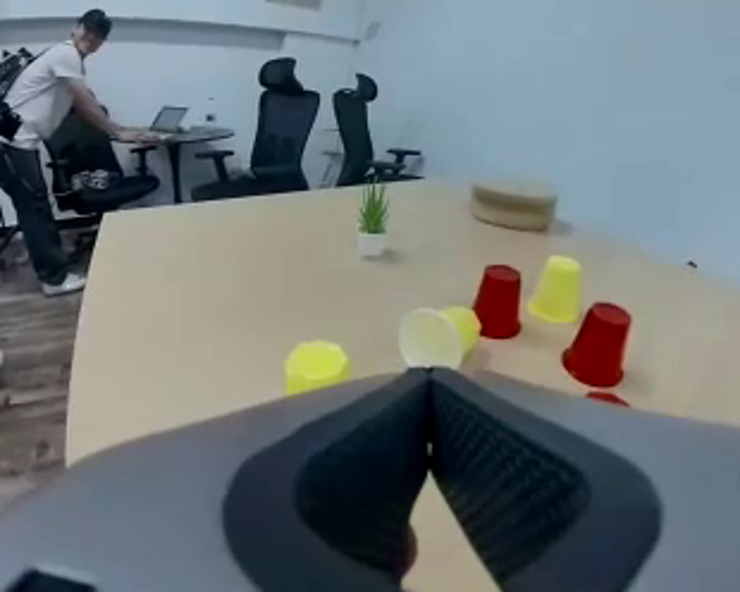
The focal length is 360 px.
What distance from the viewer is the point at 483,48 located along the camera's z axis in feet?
5.522

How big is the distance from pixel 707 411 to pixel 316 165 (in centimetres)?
303.0

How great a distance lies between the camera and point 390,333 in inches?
17.62

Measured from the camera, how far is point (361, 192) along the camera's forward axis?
0.970 metres

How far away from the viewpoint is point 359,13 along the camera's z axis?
7.798 ft

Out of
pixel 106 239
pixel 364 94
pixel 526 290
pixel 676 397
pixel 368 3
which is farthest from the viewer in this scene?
pixel 368 3

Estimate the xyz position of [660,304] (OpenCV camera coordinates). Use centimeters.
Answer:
(46.5, 4.0, 48.9)

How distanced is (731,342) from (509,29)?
1.905 meters

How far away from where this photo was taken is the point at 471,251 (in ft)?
2.161

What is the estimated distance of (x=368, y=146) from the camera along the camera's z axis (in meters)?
2.222

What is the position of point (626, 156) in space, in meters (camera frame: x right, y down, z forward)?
(1.150, -0.571, 1.277)

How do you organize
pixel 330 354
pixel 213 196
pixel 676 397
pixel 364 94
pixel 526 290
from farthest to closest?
pixel 364 94
pixel 213 196
pixel 526 290
pixel 676 397
pixel 330 354

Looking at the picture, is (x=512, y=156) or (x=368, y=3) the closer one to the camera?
(x=512, y=156)

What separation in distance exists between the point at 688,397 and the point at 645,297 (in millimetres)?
245

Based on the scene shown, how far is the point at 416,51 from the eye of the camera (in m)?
2.122

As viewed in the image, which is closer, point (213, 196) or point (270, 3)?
point (213, 196)

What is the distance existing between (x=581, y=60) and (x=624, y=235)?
87.6 cm

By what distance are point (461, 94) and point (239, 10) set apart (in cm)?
173.0

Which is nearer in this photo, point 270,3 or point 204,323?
point 204,323

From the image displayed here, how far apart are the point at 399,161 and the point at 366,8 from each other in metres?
1.442

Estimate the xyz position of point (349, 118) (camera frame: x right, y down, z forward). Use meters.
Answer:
(-0.144, -1.050, 1.977)

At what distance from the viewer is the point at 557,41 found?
4.322 feet

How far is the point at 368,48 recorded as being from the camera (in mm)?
2536
